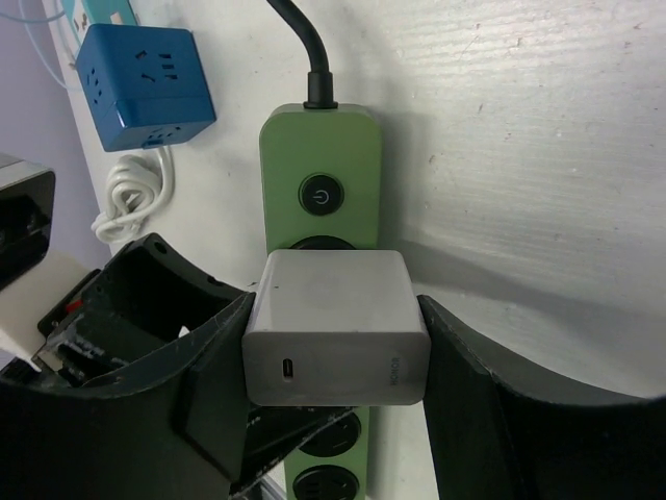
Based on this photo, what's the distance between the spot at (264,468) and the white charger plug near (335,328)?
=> 0.099 meters.
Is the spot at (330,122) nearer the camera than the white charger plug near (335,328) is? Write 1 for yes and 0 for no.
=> 0
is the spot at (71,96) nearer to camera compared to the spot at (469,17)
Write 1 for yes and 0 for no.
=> 0
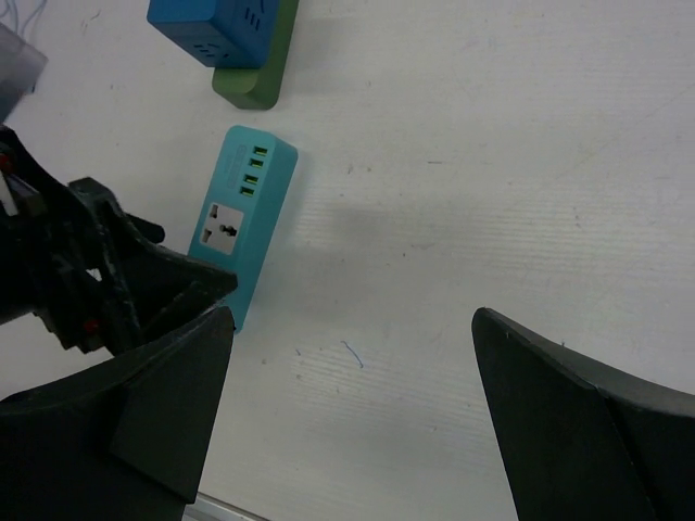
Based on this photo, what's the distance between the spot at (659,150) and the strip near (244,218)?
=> 0.265 meters.
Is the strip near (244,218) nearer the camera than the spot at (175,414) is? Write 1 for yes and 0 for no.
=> 0
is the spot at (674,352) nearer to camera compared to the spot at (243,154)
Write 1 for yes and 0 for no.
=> 1
